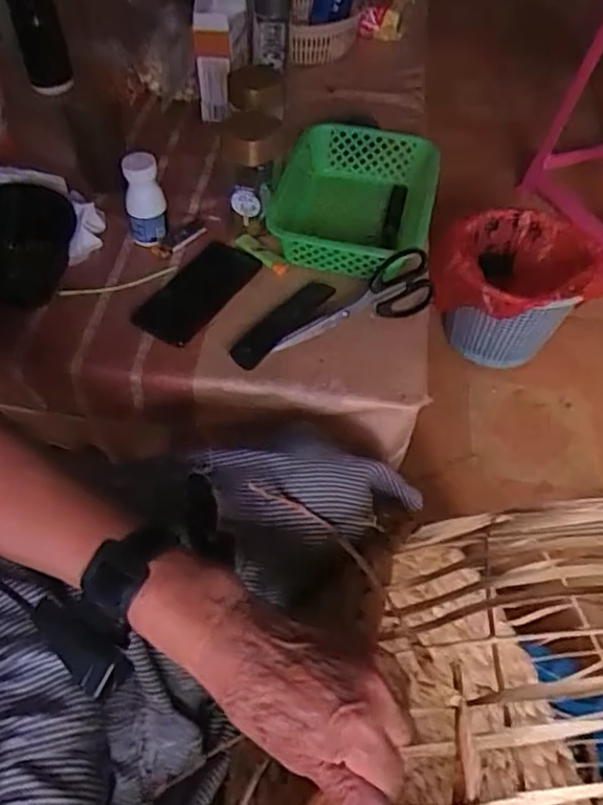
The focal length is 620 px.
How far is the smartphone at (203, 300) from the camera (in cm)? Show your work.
Edge pixels: (152, 337), (240, 249)
Real size parallel to the image plane ≈ 14.6 cm
Size in pixels = √((240 − 152)² + (337 − 249)²) = 124 px
Depth = focal length × real size / size in pixels = 620 × 14.6 / 124 = 73.0 cm
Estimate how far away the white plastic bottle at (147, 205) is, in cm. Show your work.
Edge pixels: (135, 151), (154, 246)
Real size parallel to the image plane ≈ 11.8 cm
Size in pixels = √((154 − 135)² + (246 − 151)²) = 97 px
Depth = focal length × real size / size in pixels = 620 × 11.8 / 97 = 75.4 cm
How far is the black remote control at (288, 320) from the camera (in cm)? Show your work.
Edge pixels: (234, 362), (330, 285)
Real size parallel to the image plane ≈ 13.6 cm
Size in pixels = √((330 − 234)² + (362 − 285)²) = 123 px
Depth = focal length × real size / size in pixels = 620 × 13.6 / 123 = 68.6 cm
